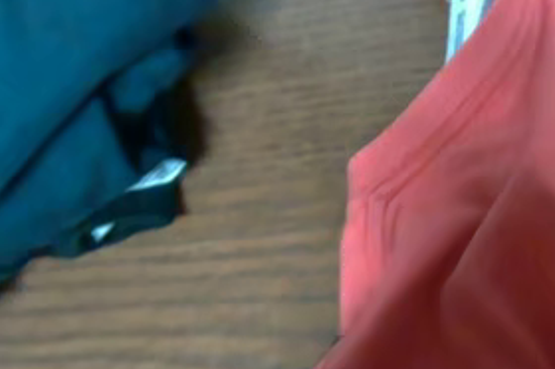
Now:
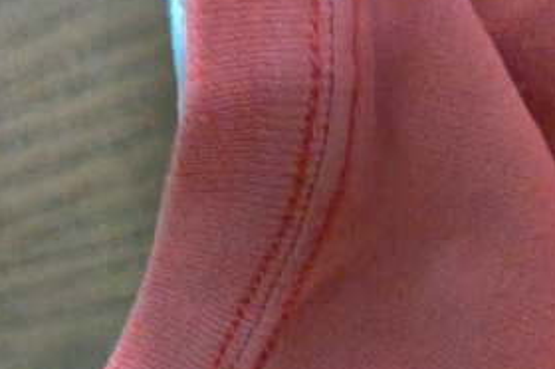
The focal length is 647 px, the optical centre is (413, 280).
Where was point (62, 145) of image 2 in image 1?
[385, 104]
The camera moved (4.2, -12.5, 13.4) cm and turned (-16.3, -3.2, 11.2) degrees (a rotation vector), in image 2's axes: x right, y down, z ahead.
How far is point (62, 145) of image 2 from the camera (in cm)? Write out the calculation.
In image 1: (385, 104)
Lens distortion: small
Without the rotation = (385, 104) rotated by (16.3, 3.2, -11.2) degrees = (362, -108)
Shift in x = 362 − 62 = 300 px
Pixels from centre = 362 − 413 = -51 px
Depth = (focal length × move right − pixels from centre × move ahead) ÷ shift = (647 × 4.2 − (-51) × 13.4) ÷ 300 = (2717.4 − (-683.4)) ÷ 300 = 3400.8 ÷ 300 = 11.3 cm
